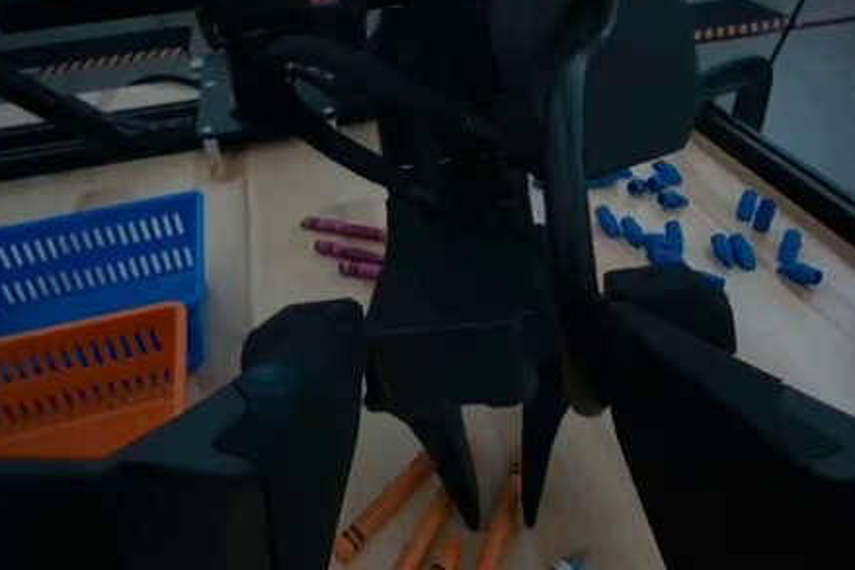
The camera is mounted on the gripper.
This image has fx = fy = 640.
> Could you say whether the orange basket at pixel <51, 393> or the orange crayon at pixel <367, 524> is closer to the end effector tips? Reply in plain English.
Closer one's the orange crayon.
